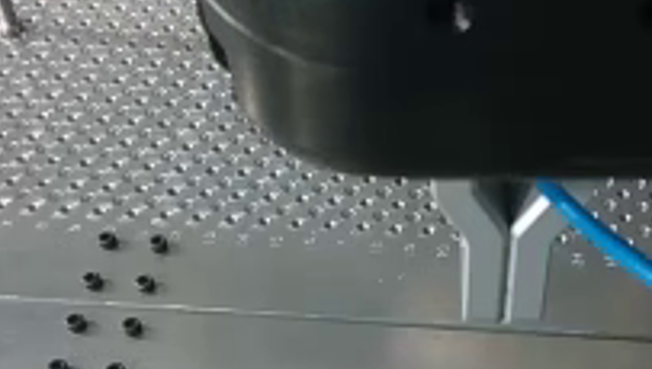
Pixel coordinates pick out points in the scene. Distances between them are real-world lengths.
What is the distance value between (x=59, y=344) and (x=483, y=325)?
9.07 inches

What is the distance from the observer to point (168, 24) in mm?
739

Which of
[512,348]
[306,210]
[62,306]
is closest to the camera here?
[512,348]

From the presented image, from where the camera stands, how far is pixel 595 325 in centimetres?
52.7

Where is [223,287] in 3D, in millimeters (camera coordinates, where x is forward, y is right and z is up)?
(564, -58, -59)

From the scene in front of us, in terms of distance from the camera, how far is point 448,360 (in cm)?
51.8

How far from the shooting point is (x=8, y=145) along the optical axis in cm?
65.6

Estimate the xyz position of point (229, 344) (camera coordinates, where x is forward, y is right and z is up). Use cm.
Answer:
(53.6, -5.2, -8.8)

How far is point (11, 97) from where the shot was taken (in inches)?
27.15

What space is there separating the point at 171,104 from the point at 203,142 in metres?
0.045

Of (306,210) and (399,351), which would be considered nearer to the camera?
(399,351)

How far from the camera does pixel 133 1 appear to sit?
2.494 ft

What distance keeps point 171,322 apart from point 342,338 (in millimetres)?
95

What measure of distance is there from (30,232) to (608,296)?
342 millimetres

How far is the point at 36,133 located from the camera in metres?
0.664

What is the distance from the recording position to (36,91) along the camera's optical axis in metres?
0.692

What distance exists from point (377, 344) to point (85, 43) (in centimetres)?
33.6

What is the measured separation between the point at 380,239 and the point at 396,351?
82 mm

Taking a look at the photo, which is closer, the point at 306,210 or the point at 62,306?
the point at 62,306

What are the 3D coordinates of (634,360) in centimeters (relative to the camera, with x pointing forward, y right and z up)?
(51.0, 16.6, -9.5)

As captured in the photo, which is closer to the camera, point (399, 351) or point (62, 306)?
point (399, 351)

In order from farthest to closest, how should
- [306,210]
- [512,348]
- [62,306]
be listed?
[306,210], [62,306], [512,348]

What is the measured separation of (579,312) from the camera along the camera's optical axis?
53.5 cm
